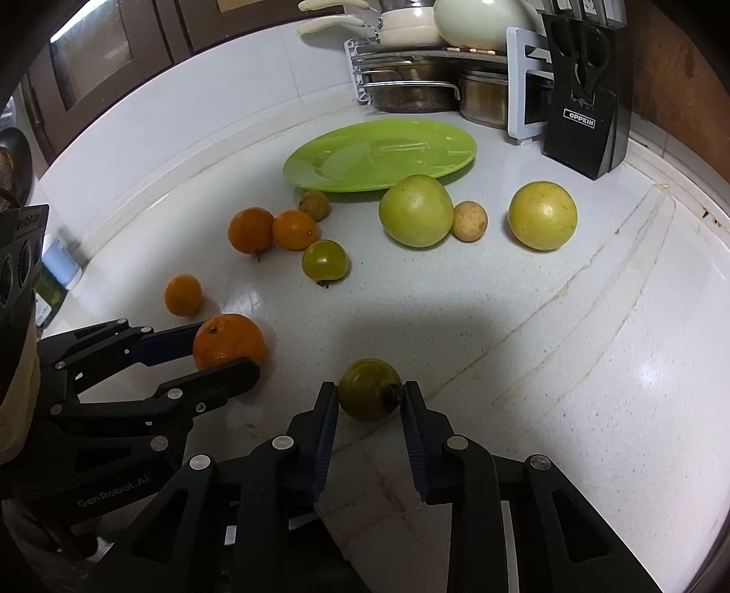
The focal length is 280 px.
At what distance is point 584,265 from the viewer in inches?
6.26

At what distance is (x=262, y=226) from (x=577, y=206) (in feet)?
0.933

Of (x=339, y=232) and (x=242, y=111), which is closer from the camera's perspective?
(x=339, y=232)

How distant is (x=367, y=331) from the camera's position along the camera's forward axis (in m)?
0.159

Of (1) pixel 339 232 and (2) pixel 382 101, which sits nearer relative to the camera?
(1) pixel 339 232

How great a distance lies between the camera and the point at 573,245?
172mm

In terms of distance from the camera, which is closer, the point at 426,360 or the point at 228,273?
the point at 426,360

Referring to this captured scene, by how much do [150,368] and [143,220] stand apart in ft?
1.262

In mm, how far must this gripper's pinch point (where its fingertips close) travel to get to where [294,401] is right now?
44

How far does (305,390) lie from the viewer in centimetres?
14.3

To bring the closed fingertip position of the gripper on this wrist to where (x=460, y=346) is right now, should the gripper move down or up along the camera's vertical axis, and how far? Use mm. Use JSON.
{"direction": "up", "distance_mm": 19}

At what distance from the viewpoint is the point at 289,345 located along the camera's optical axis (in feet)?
0.530

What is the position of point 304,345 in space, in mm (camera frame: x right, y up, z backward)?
(-38, -19, -160)

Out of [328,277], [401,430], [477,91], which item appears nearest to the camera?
[401,430]

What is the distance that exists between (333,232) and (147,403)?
180mm

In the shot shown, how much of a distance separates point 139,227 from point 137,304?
0.258 m

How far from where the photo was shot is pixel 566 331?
135mm

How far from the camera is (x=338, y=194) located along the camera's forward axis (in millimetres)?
255

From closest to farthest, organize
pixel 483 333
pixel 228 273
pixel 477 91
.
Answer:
pixel 483 333 → pixel 228 273 → pixel 477 91

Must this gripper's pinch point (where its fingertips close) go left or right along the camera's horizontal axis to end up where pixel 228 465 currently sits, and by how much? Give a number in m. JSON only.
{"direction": "left", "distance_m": 0.043}

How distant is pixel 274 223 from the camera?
0.201 m

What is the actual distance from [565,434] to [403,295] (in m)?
0.122

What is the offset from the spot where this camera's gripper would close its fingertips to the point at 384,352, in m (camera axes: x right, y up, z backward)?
(0.007, 0.016, -0.020)

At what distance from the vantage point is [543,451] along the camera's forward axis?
0.334ft

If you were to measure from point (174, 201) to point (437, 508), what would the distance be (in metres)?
0.546

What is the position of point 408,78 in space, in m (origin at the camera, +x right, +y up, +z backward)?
(0.066, 0.400, -0.351)

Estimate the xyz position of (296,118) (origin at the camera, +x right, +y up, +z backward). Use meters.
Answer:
(-0.153, 0.408, -0.471)
